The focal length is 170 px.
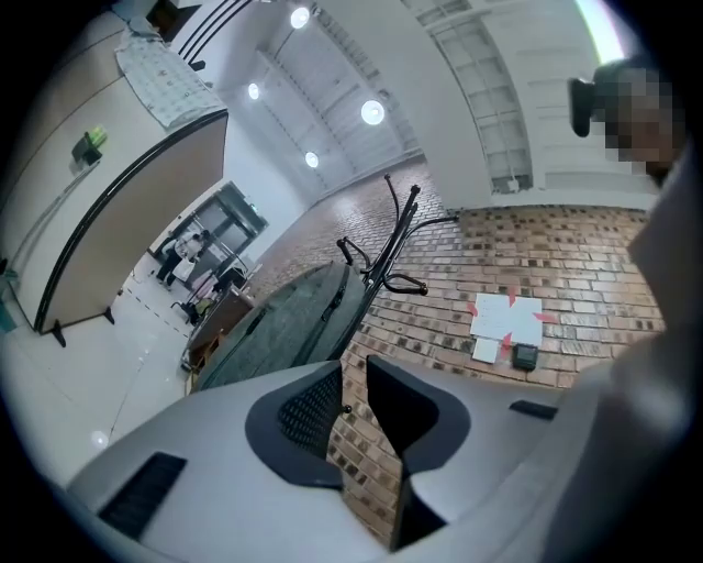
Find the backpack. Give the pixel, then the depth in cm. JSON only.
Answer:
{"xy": [279, 331], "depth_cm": 18.1}

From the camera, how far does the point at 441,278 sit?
33.52 inches

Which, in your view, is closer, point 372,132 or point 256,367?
point 256,367

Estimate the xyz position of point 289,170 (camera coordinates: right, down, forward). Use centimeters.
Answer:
(-201.7, -341.0, 444.3)

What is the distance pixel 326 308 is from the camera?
216mm

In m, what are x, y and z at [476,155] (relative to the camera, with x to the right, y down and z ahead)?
(0.792, -0.809, 0.777)

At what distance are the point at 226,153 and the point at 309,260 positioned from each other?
14.385 feet

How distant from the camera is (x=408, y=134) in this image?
287.3cm

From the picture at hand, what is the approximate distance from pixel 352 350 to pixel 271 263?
296.5 centimetres

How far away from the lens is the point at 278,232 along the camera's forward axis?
462.9cm

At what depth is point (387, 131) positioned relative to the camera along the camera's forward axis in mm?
3005

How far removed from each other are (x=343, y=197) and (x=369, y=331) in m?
3.56

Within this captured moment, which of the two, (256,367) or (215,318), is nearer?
(256,367)

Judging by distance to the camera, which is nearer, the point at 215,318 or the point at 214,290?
the point at 215,318

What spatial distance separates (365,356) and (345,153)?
497.1 centimetres

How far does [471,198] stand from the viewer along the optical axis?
101.8cm

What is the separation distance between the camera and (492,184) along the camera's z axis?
3.444 feet

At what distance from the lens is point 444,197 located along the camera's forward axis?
3.763 feet
